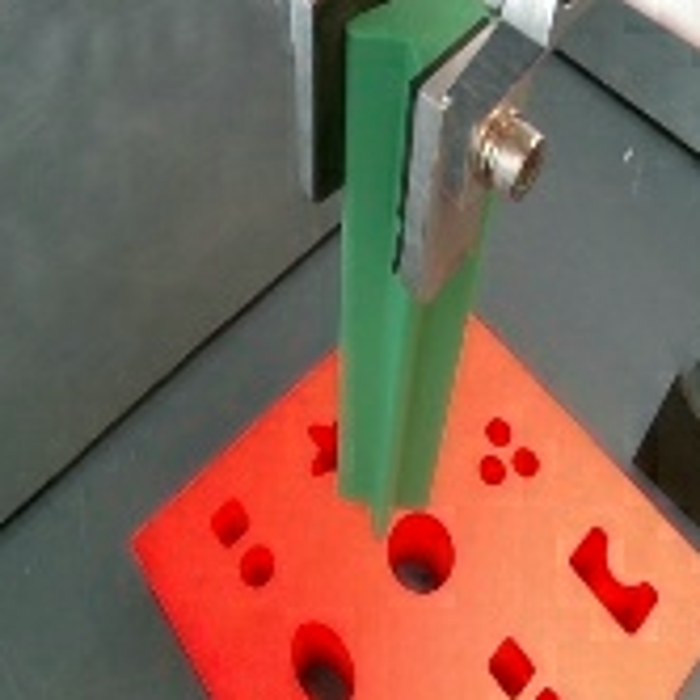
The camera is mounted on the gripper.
1. The red block near (453, 600) — depth (cm)? No need to be exact.
about 34 cm
2. Pixel (141, 335) — depth (cm)? No need to be exact.
about 45 cm
3. Pixel (432, 588) — depth (cm)? No need to be exact.
about 39 cm
4. Pixel (537, 280) — depth (cm)? No need to be exact.
about 51 cm
5. Pixel (415, 141) — depth (cm)? No need to be exact.
about 12 cm
6. Pixel (27, 423) — depth (cm)? No need to be exact.
about 41 cm
7. Could you estimate how far pixel (99, 402) is from the camera (cm)? No need to be exact.
about 43 cm
8. How far is pixel (175, 335) from where the picture was taken (cm)? No need to be exact.
about 46 cm
